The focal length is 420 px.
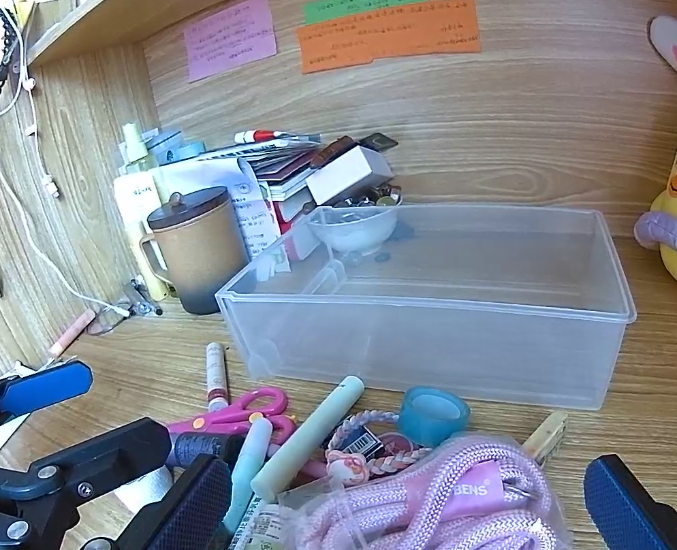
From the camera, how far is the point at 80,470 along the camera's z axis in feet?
0.335

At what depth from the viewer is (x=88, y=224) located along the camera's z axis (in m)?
0.492

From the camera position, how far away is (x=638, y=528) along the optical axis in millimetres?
58

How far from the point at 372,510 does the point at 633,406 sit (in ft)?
0.576

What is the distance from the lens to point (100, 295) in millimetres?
514

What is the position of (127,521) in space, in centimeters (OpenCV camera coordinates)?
(-14.4, 14.8, 21.2)

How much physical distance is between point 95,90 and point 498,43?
1.666ft

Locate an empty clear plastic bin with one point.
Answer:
[435,306]

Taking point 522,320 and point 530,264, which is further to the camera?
point 530,264

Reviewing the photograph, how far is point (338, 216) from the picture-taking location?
1.314ft

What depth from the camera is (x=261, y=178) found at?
42.9cm

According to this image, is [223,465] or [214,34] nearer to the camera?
[223,465]

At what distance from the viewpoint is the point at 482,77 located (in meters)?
0.395

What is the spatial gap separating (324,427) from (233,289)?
118 mm

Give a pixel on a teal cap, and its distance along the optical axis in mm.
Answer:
(435, 413), 215 mm

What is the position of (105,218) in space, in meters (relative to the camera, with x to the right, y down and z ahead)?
(-0.323, -0.089, 0.518)

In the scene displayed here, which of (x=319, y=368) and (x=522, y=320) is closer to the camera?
(x=522, y=320)

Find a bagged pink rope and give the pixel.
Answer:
(435, 538)

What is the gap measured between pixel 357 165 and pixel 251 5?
0.272m

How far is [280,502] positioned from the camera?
0.608ft
